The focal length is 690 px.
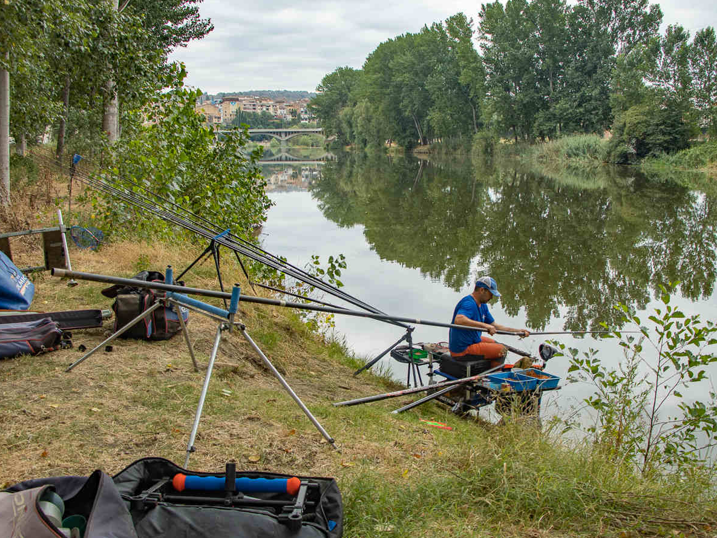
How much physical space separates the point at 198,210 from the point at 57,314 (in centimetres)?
498

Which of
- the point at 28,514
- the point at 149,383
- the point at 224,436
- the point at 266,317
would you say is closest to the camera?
the point at 28,514

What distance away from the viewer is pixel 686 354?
4780 mm

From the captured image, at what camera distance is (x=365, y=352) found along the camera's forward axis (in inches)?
384

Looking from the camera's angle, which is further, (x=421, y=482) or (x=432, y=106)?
(x=432, y=106)

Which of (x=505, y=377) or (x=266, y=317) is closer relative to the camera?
(x=505, y=377)

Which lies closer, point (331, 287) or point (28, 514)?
point (28, 514)

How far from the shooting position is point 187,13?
25140mm

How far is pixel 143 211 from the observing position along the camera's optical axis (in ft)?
32.4

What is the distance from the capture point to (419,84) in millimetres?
73206

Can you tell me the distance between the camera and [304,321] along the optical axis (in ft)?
33.4

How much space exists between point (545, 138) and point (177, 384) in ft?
183

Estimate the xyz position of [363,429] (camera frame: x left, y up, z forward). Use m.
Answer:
(-0.04, -1.19, 5.08)

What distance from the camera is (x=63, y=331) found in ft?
20.0

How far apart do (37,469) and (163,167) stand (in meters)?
7.71

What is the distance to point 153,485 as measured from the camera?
3341 millimetres

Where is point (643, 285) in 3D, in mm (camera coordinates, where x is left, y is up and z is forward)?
(-5167, -296, 12283)

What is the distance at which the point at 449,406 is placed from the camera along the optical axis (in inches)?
279

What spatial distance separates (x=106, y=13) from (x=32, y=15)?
8.40 feet

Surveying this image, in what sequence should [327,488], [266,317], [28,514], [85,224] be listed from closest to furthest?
1. [28,514]
2. [327,488]
3. [266,317]
4. [85,224]

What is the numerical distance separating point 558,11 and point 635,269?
48044mm

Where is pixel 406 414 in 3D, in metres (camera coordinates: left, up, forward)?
(-0.45, -1.36, 6.39)

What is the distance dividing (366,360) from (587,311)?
3873 millimetres
